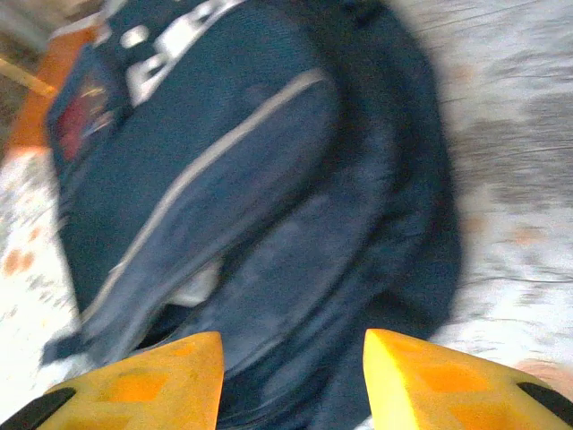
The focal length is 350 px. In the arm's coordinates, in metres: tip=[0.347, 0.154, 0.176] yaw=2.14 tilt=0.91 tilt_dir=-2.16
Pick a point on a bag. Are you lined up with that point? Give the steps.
Bag: pixel (252, 161)
Spot straight below the gripper: (407, 347)
Gap right in the image ≈ -0.042 m
Gap up in the image ≈ 0.089 m
Image right, in the arm's axes = (cos(yaw), sin(yaw)) = (cos(2.14), sin(2.14)) = (-0.539, 0.842)
Image up, in the arm's axes = (-sin(yaw), cos(yaw)) = (-0.842, -0.539)
Move = gap right × image right + gap up × image up = -0.042 × (-0.539, 0.842) + 0.089 × (-0.842, -0.539) = (-0.052, -0.083) m
New position = tip + move = (0.347, 0.154) + (-0.052, -0.083) = (0.295, 0.071) m
Distance to move = √((-0.052)² + (-0.083)²) = 0.098 m
Lined up (within 0.02 m)? 0.098 ≥ 0.02, so no
